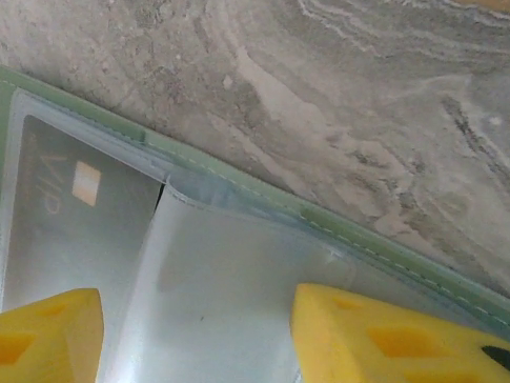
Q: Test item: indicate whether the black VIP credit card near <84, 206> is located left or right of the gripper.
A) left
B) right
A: A
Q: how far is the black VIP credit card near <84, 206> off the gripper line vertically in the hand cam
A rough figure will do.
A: 9 mm up
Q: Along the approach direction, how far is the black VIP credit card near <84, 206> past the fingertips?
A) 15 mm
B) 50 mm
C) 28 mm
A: C
